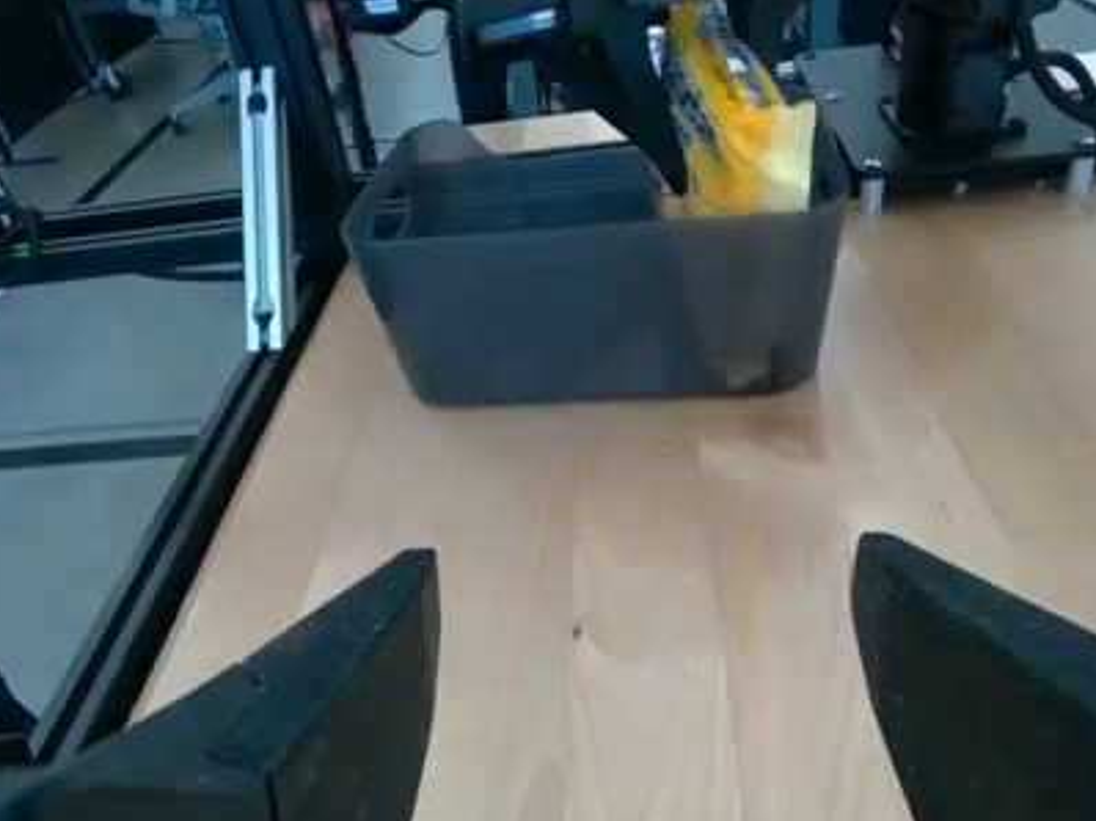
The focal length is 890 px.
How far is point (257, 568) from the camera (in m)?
0.335
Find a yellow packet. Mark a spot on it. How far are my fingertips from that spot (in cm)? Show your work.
Where the fingertips would meet: pixel (634, 598), depth: about 10.9 cm
Yellow packet: pixel (744, 128), depth: about 33.1 cm
Ahead = object depth - fingertip depth = 33.1 - 10.9 = 22.2 cm
Right of the fingertips: about 6.3 cm
Down from the fingertips: about -13.7 cm
Total distance = sqrt(ahead^2 + right^2 + down^2) = sqrt(22.2^2 + 6.3^2 + (-13.7)^2) = 26.8 cm
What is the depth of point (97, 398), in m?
1.942
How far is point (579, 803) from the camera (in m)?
0.242
